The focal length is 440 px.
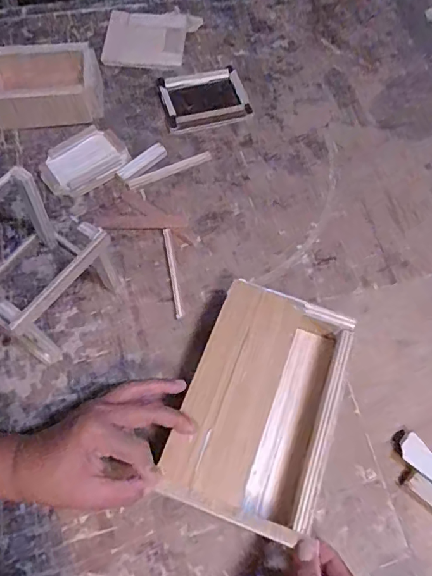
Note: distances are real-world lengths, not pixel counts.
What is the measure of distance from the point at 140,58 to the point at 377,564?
2.293ft

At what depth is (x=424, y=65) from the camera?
667mm

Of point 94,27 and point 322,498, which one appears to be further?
point 94,27

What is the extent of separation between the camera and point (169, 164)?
586 mm

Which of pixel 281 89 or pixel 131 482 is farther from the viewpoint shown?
pixel 281 89

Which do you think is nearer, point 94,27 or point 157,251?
point 157,251

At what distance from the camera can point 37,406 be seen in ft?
1.518

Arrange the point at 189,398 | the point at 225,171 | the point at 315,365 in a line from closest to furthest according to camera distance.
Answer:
the point at 189,398
the point at 315,365
the point at 225,171

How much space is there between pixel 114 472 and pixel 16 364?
0.611 feet

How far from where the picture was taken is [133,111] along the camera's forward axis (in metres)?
0.626

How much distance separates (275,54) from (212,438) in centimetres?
56.9

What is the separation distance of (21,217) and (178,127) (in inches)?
9.42

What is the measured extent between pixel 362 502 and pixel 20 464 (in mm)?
316

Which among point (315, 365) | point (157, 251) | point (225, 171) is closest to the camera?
point (315, 365)

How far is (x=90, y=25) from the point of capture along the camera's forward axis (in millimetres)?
701

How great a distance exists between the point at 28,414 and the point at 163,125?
0.402 metres

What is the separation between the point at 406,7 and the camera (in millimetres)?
727

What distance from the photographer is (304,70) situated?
66.0 cm

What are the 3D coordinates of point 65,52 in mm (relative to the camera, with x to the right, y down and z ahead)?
(-202, -317, 595)

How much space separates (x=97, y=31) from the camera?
693 millimetres

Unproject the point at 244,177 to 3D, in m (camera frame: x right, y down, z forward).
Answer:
(0.038, -0.147, 0.589)

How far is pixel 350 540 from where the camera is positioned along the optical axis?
16.45 inches

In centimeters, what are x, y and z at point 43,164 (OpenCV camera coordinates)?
(-22.3, -15.9, 57.2)
